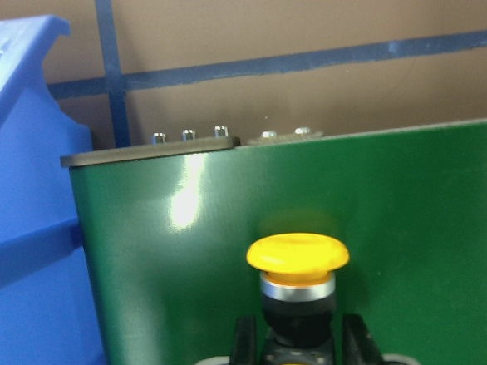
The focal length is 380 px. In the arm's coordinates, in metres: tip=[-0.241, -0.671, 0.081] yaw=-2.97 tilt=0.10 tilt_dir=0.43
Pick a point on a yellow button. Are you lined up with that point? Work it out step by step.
Yellow button: pixel (294, 258)
Going straight down, the gripper lands at: (297, 338)
Gap right in the image ≈ -0.001 m
Gap up in the image ≈ 0.040 m
Image right, in the arm's axes = (cos(yaw), sin(yaw)) = (cos(-2.97), sin(-2.97)) = (-0.985, -0.171)
Image up, in the arm's axes = (-sin(yaw), cos(yaw)) = (0.171, -0.985)
Move = gap right × image right + gap up × image up = -0.001 × (-0.985, -0.171) + 0.040 × (0.171, -0.985) = (0.008, -0.039) m
Goal = tip + move = (-0.241, -0.671) + (0.008, -0.039) = (-0.233, -0.710) m
Length of the move = √(0.008² + (-0.039)²) = 0.040 m
Lined up (within 0.02 m)? 0.040 ≥ 0.02, so no
